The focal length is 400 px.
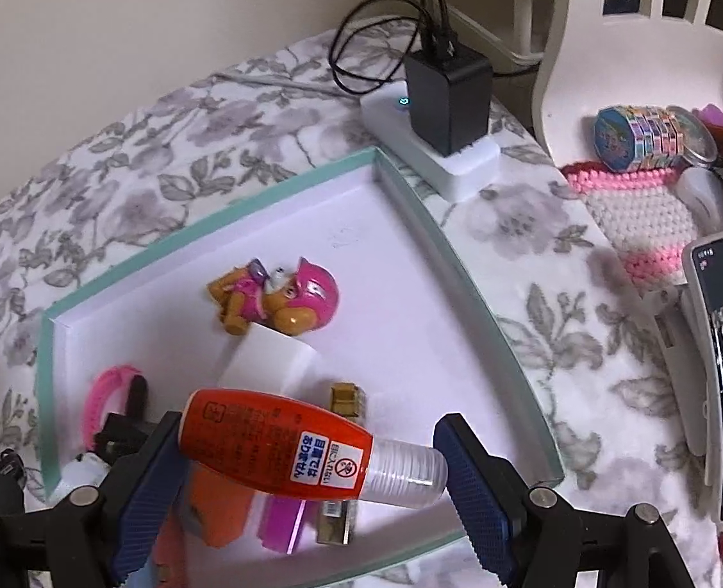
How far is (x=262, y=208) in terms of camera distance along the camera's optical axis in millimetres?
261

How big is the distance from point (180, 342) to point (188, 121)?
10.23 inches

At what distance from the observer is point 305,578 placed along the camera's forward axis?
16.3cm

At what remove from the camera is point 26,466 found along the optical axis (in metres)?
0.210

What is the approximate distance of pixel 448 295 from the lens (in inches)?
9.02

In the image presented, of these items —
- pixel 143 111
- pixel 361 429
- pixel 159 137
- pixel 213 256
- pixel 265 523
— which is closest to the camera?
pixel 361 429

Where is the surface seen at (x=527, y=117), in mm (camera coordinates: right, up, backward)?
(158, 162, -316)

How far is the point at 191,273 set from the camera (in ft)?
0.868

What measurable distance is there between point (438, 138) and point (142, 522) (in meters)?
0.250

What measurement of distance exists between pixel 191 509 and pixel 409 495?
0.133 m

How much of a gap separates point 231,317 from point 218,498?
0.098 metres

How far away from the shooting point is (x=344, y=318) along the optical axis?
0.233m

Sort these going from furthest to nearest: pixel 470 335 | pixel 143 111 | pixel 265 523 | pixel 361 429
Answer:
1. pixel 143 111
2. pixel 470 335
3. pixel 265 523
4. pixel 361 429

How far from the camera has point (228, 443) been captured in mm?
94

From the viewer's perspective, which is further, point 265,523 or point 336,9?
point 336,9

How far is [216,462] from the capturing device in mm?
94

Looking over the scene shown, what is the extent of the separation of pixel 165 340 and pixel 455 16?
48.5 cm

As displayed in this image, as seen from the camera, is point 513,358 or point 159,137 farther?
point 159,137

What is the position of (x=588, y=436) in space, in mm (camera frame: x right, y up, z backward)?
(128, -75, -182)

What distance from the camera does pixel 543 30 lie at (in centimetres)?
38.5

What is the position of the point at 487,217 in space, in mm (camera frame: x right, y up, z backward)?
(86, 51, -255)
